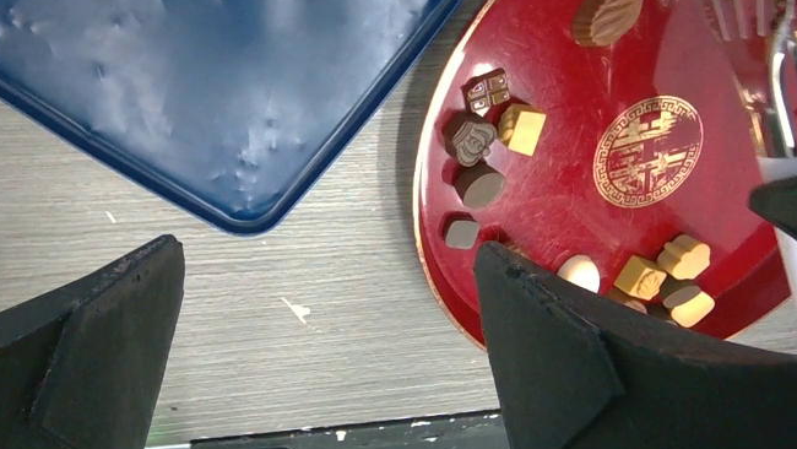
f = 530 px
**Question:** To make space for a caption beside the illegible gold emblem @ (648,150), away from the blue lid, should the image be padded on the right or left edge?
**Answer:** right

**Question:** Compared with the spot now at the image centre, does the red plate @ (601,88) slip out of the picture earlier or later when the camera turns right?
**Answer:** later

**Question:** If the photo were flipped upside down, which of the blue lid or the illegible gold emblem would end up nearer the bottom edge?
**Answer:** the blue lid

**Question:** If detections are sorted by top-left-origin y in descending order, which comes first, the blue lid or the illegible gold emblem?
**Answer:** the illegible gold emblem

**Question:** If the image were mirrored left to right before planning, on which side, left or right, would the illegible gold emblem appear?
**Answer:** left

